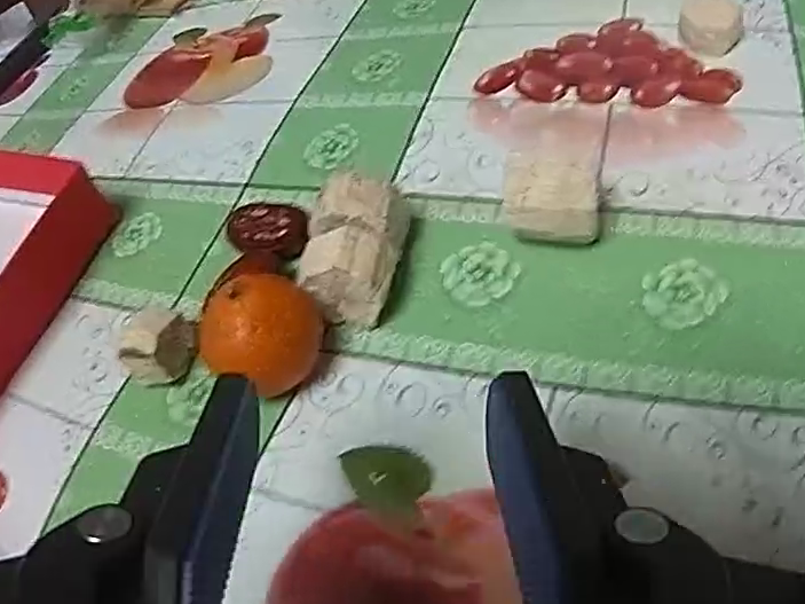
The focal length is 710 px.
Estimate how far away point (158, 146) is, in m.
0.30
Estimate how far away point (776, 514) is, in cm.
12.2
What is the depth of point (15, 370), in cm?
22.2
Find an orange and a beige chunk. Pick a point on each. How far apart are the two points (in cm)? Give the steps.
Orange: at (258, 328), depth ≈ 17.1 cm
Beige chunk: at (156, 338), depth ≈ 19.1 cm
Offset in the image plane ≈ 3.3 cm
Depth offset = 19.1 − 17.1 = 2.0 cm
Total distance = √(offset in the image plane² + depth offset²) = √(3.3² + 2.0²) = 3.9 cm
